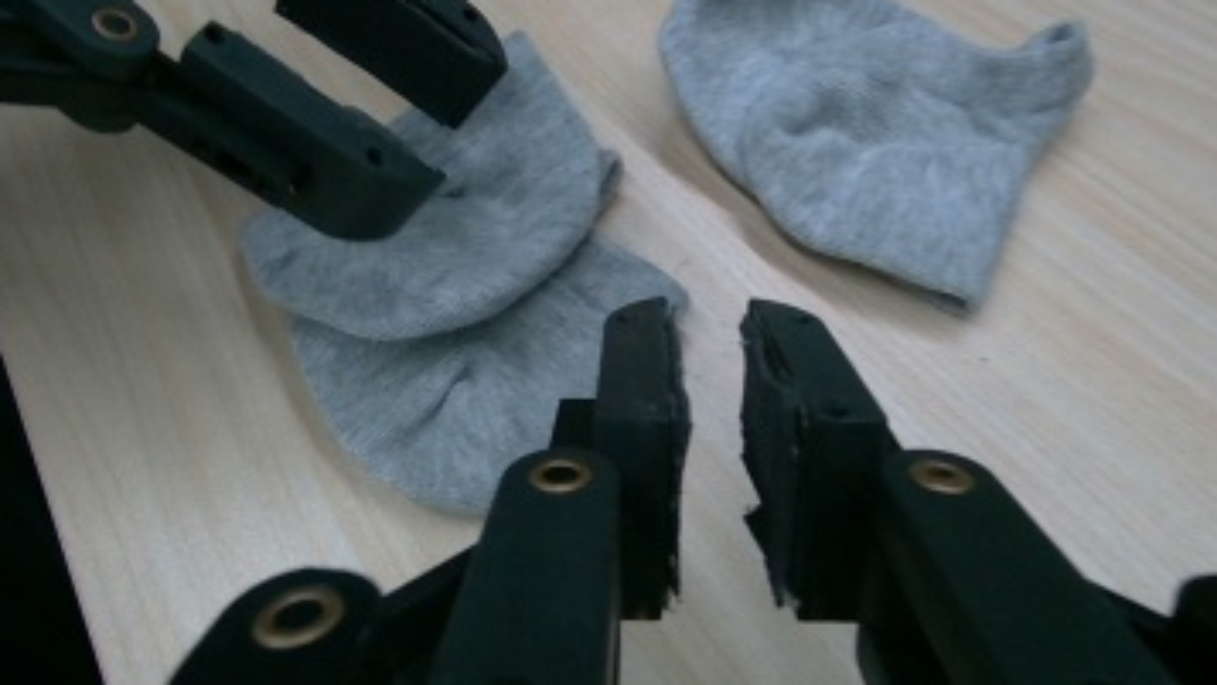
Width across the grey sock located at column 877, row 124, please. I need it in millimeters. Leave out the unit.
89

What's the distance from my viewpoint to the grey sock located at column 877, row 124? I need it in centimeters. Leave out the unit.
17.2

